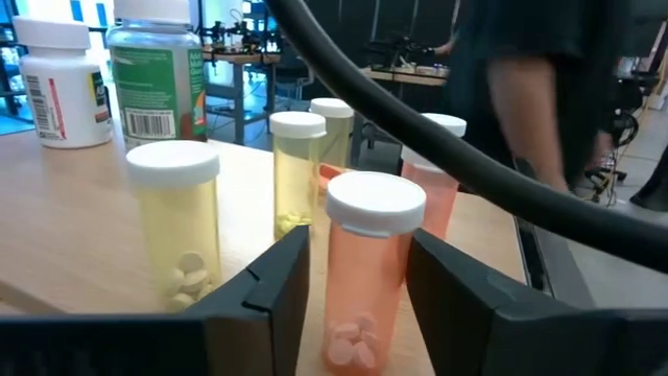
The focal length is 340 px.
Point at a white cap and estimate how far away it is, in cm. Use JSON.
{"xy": [377, 202], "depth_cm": 9.0}
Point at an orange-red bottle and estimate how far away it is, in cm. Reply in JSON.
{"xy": [421, 171], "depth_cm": 13.1}
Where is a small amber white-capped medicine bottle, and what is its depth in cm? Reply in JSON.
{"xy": [172, 166], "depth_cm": 9.5}
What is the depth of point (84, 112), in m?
0.263
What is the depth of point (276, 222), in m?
0.175
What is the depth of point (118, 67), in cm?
22.3
